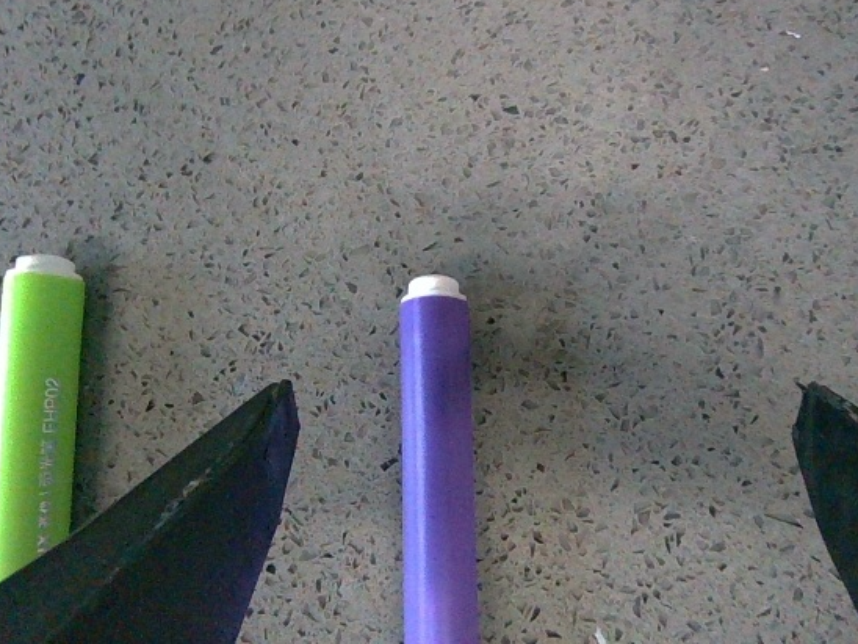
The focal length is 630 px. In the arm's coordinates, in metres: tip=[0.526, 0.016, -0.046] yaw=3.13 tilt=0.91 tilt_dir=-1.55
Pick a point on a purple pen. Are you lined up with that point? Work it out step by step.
Purple pen: pixel (437, 412)
Spot straight below the gripper: (526, 442)
Offset right in the picture ≈ -0.020 m
Offset up in the picture ≈ 0.004 m
Picture right, in the arm's axes = (cos(yaw), sin(yaw)) = (cos(3.13), sin(3.13)) = (-1.000, 0.012)
Picture up, in the arm's axes = (-sin(yaw), cos(yaw)) = (-0.012, -1.000)
Move = offset right * picture right + offset up * picture up = -0.020 * (-1.000, 0.012) + 0.004 * (-0.012, -1.000) = (0.020, -0.004) m
Goal = tip + move = (0.526, 0.016) + (0.020, -0.004) = (0.546, 0.012) m
Length of the move = sqrt(0.020^2 + (-0.004)^2) = 0.02040 m
Lined up (within 0.02 m)? 0.02040 >= 0.02, so no
